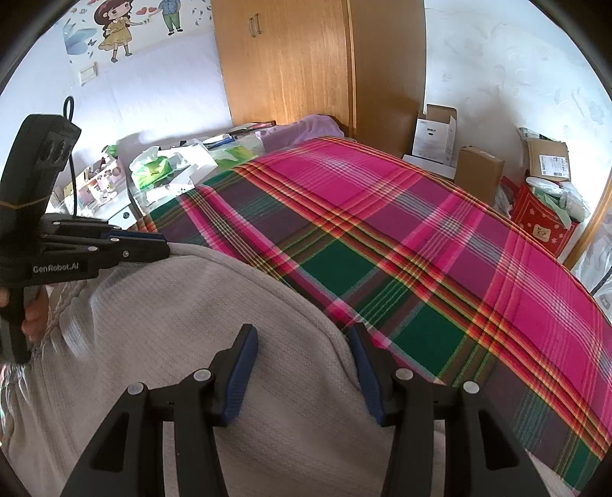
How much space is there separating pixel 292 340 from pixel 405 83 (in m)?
1.009

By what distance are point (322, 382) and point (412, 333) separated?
2.45 inches

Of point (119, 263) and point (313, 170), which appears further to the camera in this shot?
point (313, 170)

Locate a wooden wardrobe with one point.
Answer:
(306,57)

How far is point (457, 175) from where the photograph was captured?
0.704 metres

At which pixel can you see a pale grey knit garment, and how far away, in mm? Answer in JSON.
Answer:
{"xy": [172, 325], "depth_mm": 122}

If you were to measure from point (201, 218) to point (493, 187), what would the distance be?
0.939 meters

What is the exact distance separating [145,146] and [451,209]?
126.4cm

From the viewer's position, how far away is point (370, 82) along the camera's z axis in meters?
0.540

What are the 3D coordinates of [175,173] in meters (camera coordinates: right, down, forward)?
(-0.405, -0.301, 0.620)

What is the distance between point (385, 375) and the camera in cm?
7.7

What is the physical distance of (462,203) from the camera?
19.9cm

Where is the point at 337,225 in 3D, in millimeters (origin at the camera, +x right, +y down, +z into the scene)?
(28, -35, 189)

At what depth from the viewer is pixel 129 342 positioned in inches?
4.46

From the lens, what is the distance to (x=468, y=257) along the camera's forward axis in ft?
0.509

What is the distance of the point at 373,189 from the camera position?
221mm

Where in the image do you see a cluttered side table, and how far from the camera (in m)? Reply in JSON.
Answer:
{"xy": [165, 168], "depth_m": 0.626}

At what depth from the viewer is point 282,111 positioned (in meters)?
0.764

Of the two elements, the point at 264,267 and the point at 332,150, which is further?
the point at 332,150

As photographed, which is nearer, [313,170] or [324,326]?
[324,326]

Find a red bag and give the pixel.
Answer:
(543, 226)
